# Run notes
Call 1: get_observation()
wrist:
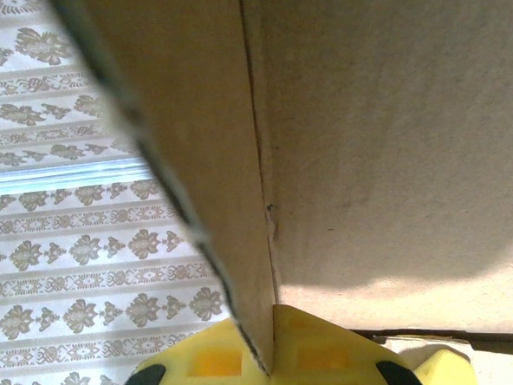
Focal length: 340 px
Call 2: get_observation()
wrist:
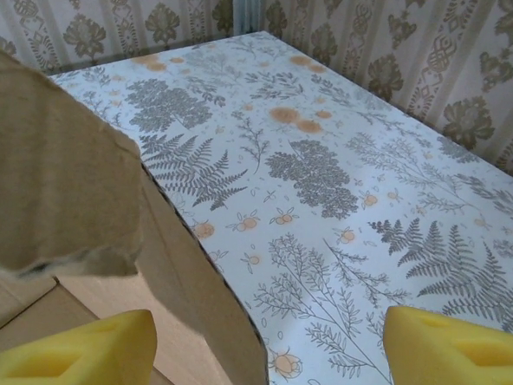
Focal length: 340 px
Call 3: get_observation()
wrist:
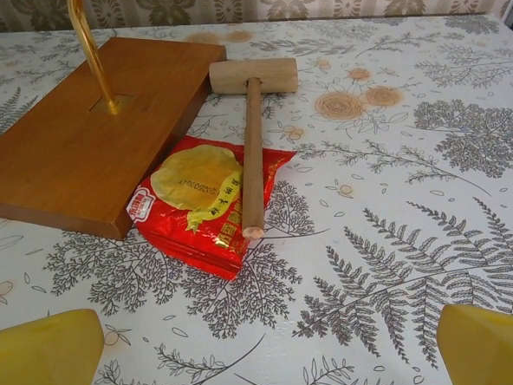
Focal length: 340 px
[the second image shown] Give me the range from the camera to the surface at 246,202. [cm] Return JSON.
{"answer_cm": 34.9}
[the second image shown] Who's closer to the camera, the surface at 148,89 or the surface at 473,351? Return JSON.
{"answer": "surface at 473,351"}
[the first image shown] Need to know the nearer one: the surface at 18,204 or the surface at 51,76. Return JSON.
{"answer": "surface at 51,76"}
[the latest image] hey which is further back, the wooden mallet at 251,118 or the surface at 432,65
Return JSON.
{"answer": "surface at 432,65"}
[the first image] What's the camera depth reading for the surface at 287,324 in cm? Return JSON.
{"answer_cm": 7.9}
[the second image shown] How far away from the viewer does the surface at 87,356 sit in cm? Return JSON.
{"answer_cm": 6.7}
